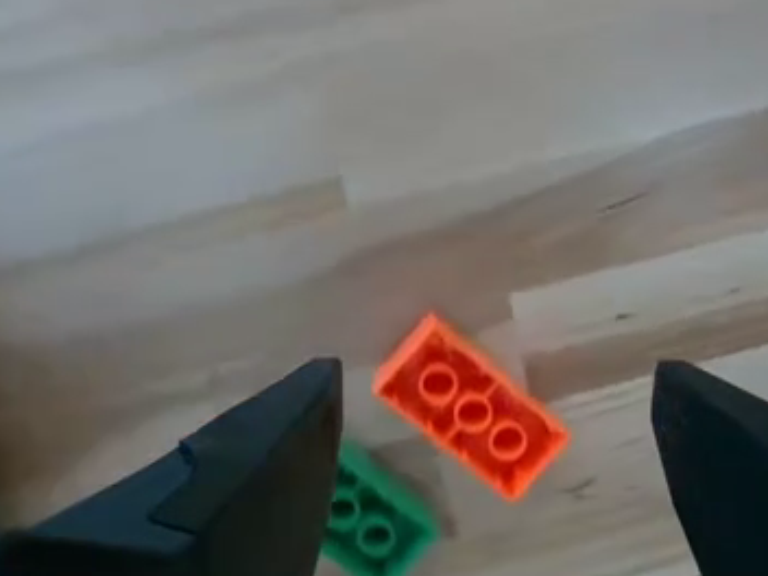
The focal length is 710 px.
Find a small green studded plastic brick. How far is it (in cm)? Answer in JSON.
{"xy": [380, 531], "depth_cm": 25.9}
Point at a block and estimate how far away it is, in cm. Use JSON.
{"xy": [444, 385], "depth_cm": 24.8}
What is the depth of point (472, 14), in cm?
25.0
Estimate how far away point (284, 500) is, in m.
0.077
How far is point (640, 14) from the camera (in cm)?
25.3
